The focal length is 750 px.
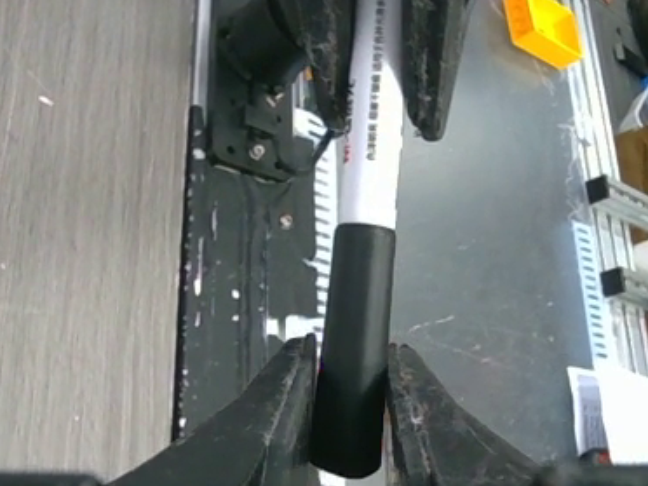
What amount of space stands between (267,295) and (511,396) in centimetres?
26.4

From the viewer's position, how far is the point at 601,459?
0.69m

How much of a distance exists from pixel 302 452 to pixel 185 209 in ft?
1.32

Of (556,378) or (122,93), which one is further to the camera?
(556,378)

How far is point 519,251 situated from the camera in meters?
0.74

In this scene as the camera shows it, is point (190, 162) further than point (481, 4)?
No

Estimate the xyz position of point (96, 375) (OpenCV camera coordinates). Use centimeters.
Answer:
(-13.0, 7.6, 43.5)

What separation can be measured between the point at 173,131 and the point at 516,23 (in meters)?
0.49

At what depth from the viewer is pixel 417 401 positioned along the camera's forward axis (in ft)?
0.35

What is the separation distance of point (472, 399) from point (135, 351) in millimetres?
301

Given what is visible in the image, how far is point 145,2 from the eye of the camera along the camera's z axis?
0.54m

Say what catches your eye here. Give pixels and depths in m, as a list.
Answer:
- black cap (352,345): 0.126 m

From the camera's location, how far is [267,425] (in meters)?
0.10

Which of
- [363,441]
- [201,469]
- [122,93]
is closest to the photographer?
[201,469]

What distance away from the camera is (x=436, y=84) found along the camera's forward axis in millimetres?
132

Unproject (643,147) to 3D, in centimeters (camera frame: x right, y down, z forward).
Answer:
(81.9, -24.5, 189.4)

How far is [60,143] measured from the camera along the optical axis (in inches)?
18.39

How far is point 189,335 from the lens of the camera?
481 millimetres
